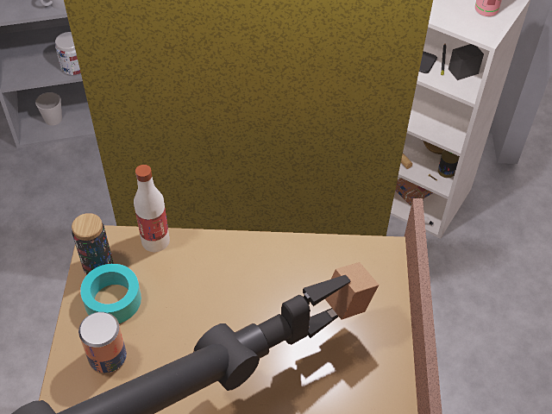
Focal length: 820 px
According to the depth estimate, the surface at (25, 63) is 2.69m from the camera.
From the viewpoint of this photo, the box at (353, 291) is 1.48m away.
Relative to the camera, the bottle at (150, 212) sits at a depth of 1.63m.
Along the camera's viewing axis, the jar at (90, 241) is 1.60m out.
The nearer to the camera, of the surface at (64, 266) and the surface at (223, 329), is the surface at (223, 329).
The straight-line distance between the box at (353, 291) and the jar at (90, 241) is 0.52m.
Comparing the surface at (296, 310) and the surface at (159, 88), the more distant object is the surface at (159, 88).
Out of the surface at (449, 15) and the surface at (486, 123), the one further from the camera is the surface at (486, 123).
